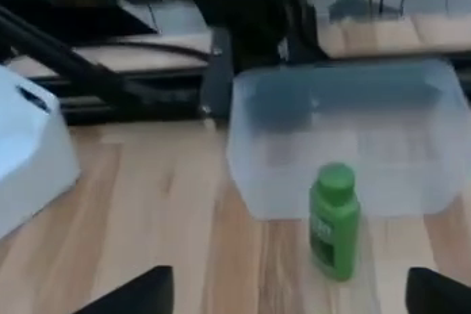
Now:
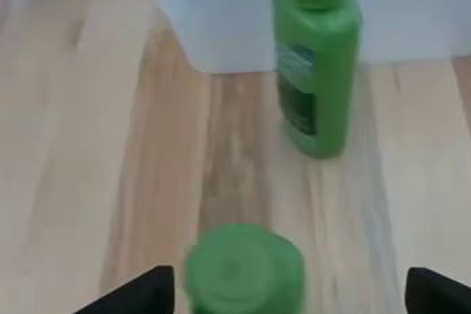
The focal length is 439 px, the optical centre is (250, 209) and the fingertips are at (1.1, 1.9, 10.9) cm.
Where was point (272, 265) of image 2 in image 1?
out of view
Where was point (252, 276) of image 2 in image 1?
out of view
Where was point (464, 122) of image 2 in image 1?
[431, 256]
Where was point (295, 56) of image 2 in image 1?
[322, 224]
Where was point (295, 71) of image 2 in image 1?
[322, 231]
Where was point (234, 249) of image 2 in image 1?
out of view
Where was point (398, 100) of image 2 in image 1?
[388, 242]
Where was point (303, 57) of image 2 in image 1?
[327, 225]
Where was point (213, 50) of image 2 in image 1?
[265, 206]
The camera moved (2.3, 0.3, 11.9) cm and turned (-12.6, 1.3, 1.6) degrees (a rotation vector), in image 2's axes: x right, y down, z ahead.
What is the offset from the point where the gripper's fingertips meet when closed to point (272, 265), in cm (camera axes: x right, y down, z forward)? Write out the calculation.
In image 1: out of view, so can't triangulate
Depth ≈ 9.5 cm
Right of the camera = (x - centre x) * depth / focal length = (272 - 250) * 9.5 / 439 = 0.5 cm
Down from the camera = (y - centre y) * depth / focal length = (265 - 209) * 9.5 / 439 = 1.2 cm
Offset = (right, down, depth) - fingertips = (0.5, 1.2, 9.5) - (1.1, 1.9, 10.9) = (-0.6, -0.7, -1.4) cm
Between the fingers? maybe
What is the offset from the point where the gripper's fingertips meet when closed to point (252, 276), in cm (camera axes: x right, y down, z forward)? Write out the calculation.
In image 1: out of view, so can't triangulate
Depth ≈ 9.4 cm
Right of the camera = (x - centre x) * depth / focal length = (252 - 250) * 9.4 / 439 = 0.0 cm
Down from the camera = (y - centre y) * depth / focal length = (276 - 209) * 9.4 / 439 = 1.4 cm
Offset = (right, down, depth) - fingertips = (0.0, 1.4, 9.4) - (1.1, 1.9, 10.9) = (-1.1, -0.5, -1.5) cm
Between the fingers? yes
